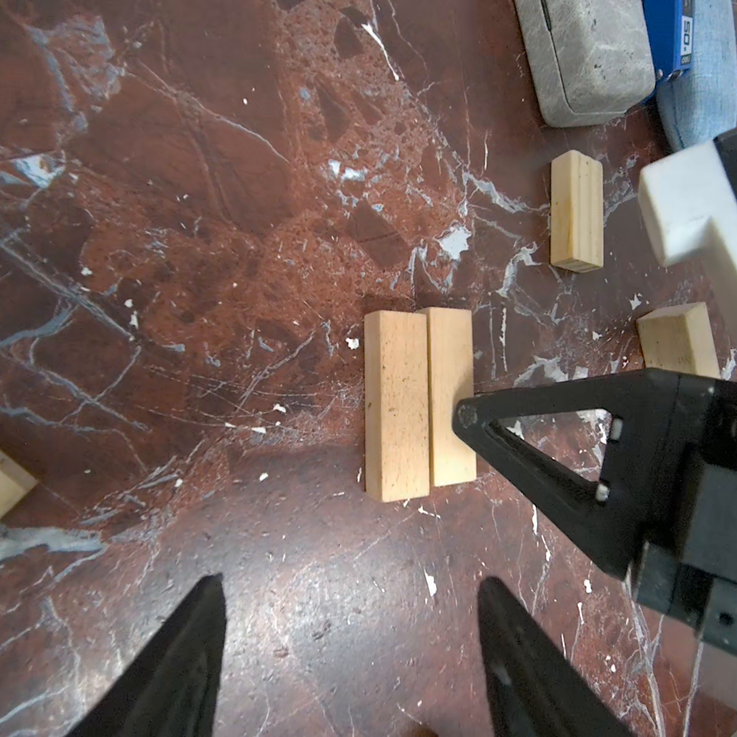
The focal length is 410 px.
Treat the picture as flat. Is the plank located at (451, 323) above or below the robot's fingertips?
The plank located at (451, 323) appears above the robot's fingertips in the picture.
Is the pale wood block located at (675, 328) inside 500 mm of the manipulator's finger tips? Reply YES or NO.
YES
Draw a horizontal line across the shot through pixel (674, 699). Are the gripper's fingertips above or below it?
The gripper's fingertips appear above pixel (674, 699) in the shot.
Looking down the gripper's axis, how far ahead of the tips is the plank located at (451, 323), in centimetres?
12 cm or so.
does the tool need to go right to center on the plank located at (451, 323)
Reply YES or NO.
YES
